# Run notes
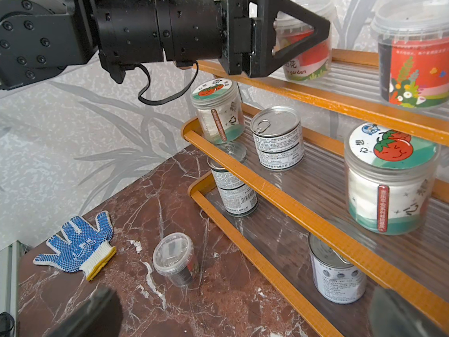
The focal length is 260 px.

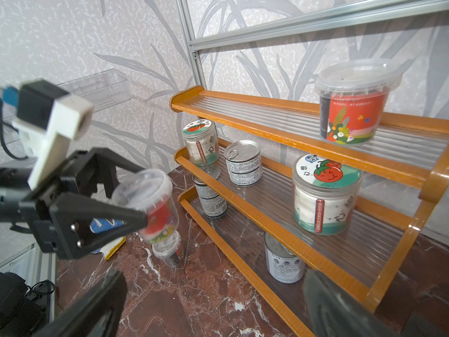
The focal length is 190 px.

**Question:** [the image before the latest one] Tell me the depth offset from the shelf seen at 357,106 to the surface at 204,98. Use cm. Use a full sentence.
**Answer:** Measured from the camera, the surface at 204,98 sits behind the shelf seen at 357,106 by 23.9 centimeters.

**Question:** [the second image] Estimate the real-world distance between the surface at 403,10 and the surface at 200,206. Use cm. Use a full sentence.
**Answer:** The surface at 403,10 and the surface at 200,206 are 56.1 centimeters apart.

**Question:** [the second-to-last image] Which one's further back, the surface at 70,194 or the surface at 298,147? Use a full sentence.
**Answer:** When the surface at 70,194 and the surface at 298,147 are compared by camera distance, the farther is the surface at 70,194.

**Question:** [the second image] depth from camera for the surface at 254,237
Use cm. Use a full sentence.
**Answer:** The distance between the lens and the surface at 254,237 is 48.1 centimeters.

